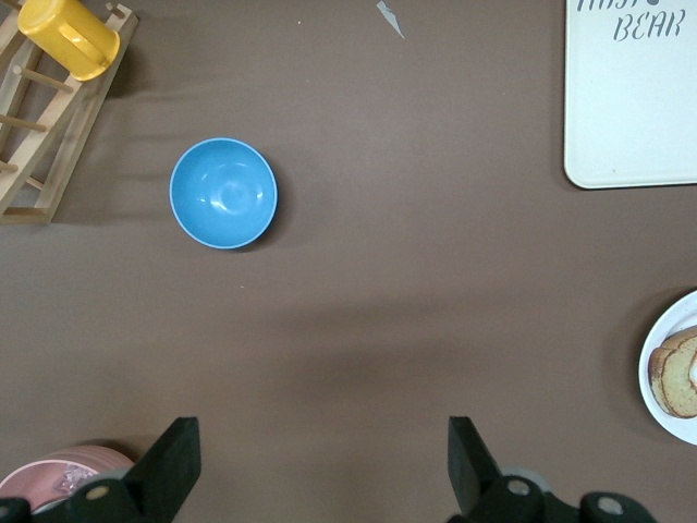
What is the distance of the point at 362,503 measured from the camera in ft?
2.011

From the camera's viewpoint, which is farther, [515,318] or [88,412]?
[88,412]

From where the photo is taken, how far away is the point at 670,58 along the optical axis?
0.519 metres

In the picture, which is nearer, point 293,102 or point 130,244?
point 293,102

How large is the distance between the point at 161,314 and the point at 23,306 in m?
0.206

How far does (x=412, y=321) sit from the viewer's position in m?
0.577

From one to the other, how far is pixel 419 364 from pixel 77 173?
54.0 centimetres

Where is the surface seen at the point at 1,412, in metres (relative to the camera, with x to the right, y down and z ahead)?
(-0.523, 0.218, 0.626)

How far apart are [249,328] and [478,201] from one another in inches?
14.00

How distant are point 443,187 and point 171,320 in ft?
1.373

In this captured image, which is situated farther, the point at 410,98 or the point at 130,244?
the point at 130,244

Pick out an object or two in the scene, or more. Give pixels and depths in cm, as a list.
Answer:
- blue bowl (224,193): 55.4 cm

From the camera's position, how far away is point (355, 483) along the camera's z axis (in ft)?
2.000

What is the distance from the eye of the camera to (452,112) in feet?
1.775

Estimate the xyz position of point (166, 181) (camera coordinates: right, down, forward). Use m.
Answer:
(-0.253, -0.116, 0.571)

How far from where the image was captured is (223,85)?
0.551 m

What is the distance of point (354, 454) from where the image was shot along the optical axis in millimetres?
604

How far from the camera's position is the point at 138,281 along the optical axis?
590 millimetres
